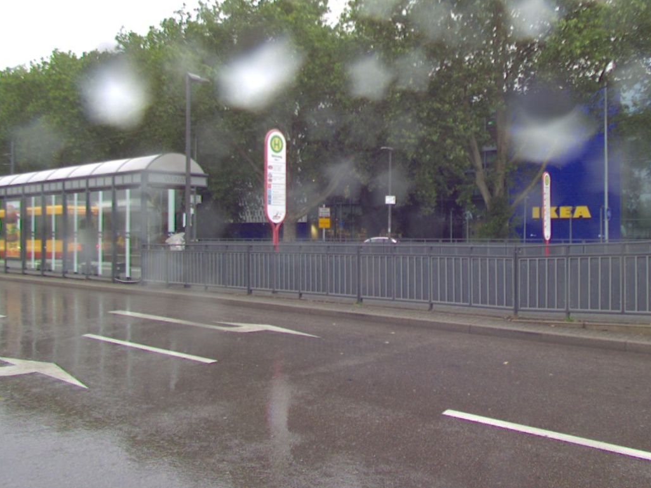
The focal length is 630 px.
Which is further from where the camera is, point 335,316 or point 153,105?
point 153,105

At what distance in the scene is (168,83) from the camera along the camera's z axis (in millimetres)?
39449

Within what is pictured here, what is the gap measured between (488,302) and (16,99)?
59.7 metres

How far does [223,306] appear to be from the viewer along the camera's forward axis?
11.7 metres

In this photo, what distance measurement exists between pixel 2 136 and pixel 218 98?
2968 centimetres

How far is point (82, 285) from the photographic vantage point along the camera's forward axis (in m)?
16.1

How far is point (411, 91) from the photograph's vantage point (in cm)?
3291

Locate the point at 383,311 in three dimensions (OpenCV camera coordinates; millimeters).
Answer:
(911, 1003, 9742)

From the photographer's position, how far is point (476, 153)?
35.3 metres

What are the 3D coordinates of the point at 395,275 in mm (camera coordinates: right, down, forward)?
(1108, 471, 9831)

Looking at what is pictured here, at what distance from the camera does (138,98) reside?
40.1 meters

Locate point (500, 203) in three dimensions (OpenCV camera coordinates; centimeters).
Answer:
(983, -223, 3491)

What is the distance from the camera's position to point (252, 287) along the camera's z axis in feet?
40.5

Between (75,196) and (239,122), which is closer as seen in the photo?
(75,196)

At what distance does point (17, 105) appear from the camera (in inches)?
2323

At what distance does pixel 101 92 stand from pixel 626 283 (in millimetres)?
44967

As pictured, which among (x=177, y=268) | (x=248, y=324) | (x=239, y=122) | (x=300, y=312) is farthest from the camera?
(x=239, y=122)

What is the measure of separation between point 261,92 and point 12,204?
66.4ft

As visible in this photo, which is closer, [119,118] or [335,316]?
[335,316]

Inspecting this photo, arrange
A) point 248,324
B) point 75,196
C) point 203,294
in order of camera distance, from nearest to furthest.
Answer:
point 248,324, point 203,294, point 75,196

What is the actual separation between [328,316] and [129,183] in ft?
25.6

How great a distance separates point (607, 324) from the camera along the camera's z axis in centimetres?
742

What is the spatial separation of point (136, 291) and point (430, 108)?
20757 millimetres
